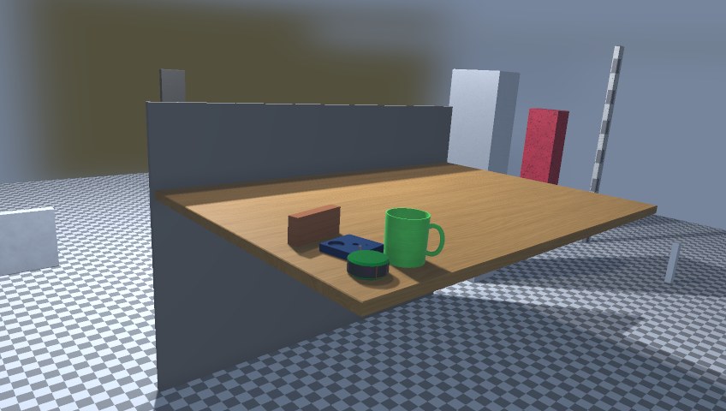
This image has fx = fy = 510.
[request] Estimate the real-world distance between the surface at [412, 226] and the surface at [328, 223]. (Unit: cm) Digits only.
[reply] 26
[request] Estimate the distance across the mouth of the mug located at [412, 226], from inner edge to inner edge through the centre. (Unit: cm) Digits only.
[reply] 9
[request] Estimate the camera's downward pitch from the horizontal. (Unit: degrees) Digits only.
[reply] 14
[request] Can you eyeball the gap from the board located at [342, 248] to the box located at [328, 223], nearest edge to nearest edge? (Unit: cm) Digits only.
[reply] 5
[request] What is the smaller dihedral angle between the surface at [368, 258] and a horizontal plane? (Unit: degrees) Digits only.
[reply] 0
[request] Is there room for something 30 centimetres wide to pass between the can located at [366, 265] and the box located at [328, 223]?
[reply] no
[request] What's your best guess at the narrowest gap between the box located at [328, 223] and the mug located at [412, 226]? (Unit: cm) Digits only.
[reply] 17
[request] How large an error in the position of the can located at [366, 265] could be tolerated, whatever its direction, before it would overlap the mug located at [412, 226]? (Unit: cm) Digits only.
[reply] 3
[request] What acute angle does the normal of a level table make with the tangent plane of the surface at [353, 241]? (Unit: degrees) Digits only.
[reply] 89
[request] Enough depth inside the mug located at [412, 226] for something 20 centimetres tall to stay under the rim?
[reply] no
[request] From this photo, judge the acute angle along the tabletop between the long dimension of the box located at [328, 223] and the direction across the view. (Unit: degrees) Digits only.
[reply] 55
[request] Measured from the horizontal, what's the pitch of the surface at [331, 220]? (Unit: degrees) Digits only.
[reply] 90
